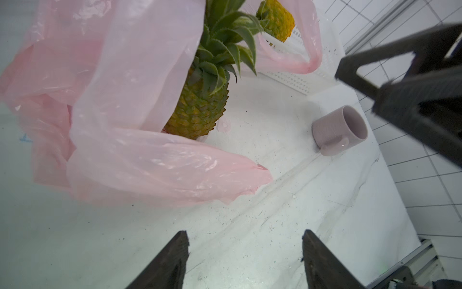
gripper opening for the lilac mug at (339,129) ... 3.5 in
